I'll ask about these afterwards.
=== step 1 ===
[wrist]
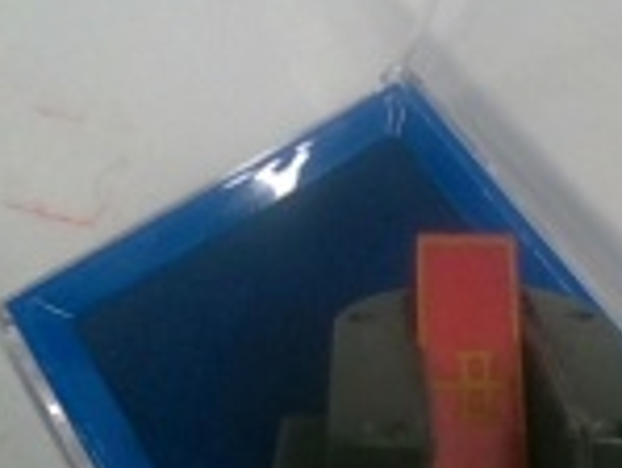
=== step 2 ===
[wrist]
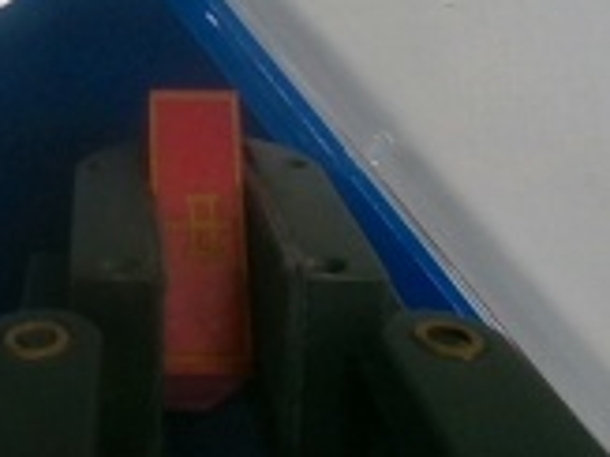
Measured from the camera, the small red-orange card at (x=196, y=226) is 9.3 centimeters away.
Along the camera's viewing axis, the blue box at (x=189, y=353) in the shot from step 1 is 15.0 centimeters out.
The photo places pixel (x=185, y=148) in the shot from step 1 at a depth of 18.8 centimeters.
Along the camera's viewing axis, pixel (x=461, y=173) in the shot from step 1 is 16.0 centimeters out.
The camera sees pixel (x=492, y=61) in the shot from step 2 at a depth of 17.3 centimeters.
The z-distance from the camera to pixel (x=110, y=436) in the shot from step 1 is 14.4 centimeters.
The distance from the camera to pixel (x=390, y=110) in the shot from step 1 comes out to 16.9 centimeters.
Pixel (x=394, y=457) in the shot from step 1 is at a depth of 7.6 centimeters.
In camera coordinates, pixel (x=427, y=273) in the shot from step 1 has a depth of 9.9 centimeters.
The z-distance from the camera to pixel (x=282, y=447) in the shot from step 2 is 8.2 centimeters.
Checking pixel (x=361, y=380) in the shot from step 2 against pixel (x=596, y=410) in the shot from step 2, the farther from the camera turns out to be pixel (x=596, y=410) in the shot from step 2.
